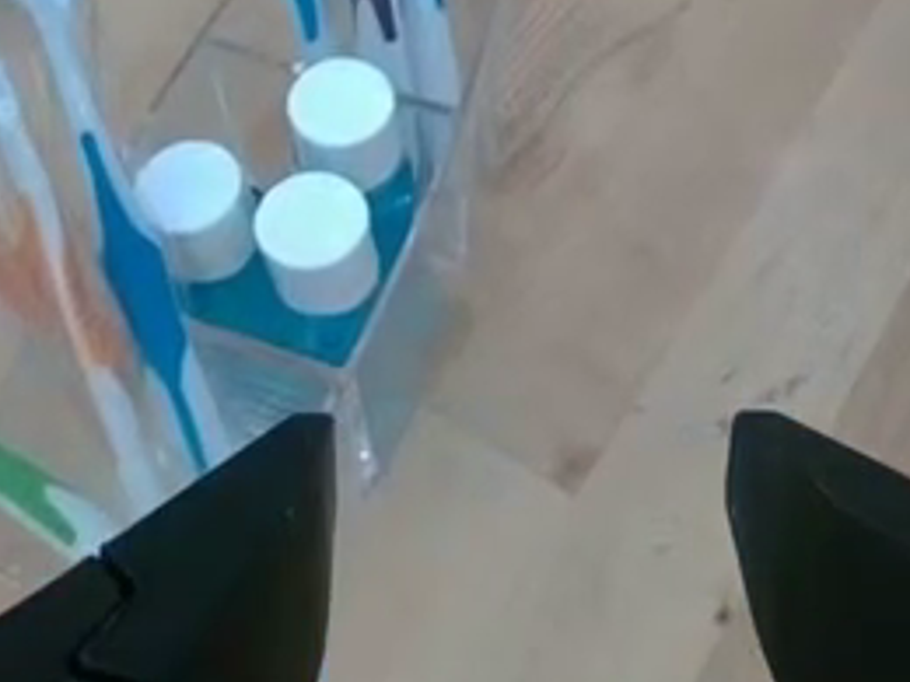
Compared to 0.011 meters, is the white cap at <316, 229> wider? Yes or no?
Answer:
Yes
